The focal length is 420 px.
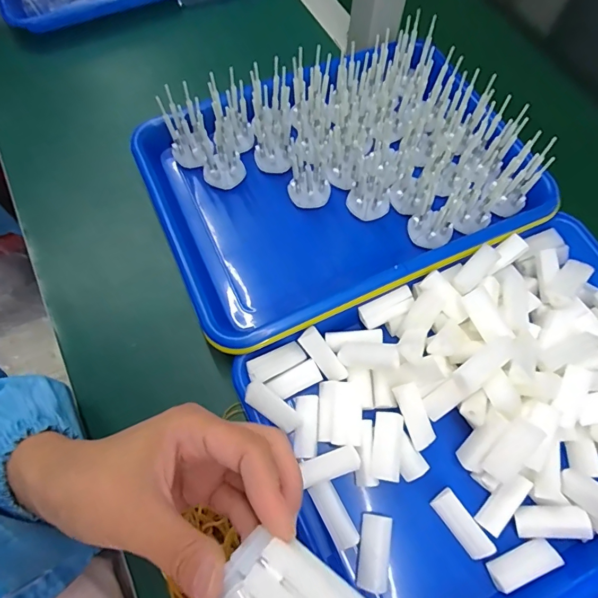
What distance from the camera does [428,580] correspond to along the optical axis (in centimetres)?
29.5

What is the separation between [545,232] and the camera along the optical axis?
379mm

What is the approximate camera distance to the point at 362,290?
0.334m

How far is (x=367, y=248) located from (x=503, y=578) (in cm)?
26.3

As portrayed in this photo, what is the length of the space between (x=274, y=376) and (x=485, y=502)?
17.8 cm

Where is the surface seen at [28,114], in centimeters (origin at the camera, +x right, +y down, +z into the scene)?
(-33.5, -22.9, 52.6)

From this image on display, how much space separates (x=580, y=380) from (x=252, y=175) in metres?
0.324

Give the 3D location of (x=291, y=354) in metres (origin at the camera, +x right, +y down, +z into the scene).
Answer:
(-0.006, 0.043, 0.329)

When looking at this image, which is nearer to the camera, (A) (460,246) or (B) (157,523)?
(B) (157,523)

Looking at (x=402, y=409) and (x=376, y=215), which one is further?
(x=376, y=215)

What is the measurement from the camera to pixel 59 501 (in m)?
0.197

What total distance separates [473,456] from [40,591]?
0.893 ft

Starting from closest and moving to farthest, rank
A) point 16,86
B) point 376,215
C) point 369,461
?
point 369,461 < point 376,215 < point 16,86

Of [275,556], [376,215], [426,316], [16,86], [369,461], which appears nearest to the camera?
[275,556]

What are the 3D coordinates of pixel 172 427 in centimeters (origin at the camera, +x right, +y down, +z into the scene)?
(-6.3, 6.4, 21.1)

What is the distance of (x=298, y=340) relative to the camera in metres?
0.330

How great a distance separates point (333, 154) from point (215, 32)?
11.31 inches

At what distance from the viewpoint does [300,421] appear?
1.040ft

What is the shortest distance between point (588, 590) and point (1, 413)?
0.375 m

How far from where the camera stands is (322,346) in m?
0.330

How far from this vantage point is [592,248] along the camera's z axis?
1.217 feet

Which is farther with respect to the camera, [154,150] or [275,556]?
[154,150]

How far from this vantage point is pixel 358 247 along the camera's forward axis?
38.1 centimetres
